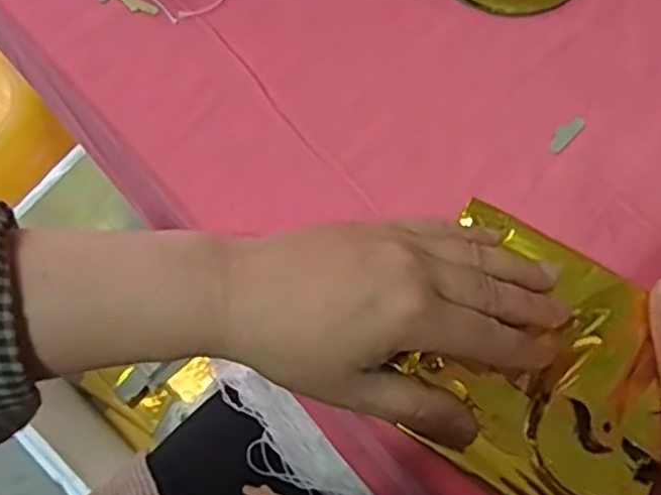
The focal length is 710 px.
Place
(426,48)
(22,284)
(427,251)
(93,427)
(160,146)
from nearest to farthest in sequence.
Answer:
(22,284)
(427,251)
(160,146)
(426,48)
(93,427)

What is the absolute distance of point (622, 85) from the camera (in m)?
0.390

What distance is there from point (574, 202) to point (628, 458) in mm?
128

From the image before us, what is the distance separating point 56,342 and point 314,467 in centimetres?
23.1

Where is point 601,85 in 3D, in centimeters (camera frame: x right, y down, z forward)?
(15.0, -9.0, 38.9)

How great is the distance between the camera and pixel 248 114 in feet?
1.220

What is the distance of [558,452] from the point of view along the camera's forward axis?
0.296 meters

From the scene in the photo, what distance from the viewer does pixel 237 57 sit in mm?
387

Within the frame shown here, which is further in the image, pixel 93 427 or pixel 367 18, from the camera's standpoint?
pixel 93 427

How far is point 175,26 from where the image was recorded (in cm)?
39.2

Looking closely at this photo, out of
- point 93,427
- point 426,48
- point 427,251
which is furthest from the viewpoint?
point 93,427

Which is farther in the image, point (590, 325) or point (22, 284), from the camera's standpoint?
point (590, 325)

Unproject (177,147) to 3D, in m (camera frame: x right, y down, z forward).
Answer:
(-0.078, -0.051, 0.359)

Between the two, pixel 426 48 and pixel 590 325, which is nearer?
pixel 590 325

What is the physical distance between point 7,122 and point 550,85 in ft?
2.729

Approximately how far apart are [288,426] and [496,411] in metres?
0.202

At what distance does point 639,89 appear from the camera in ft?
1.277

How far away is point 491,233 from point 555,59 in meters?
0.123

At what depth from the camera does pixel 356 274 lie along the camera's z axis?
0.284 m

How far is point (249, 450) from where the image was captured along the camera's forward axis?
0.472 m

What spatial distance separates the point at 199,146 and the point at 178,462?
23.0 cm

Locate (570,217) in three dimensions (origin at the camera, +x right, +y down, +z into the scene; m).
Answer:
(0.121, -0.016, 0.358)

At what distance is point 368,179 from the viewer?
36.0 centimetres
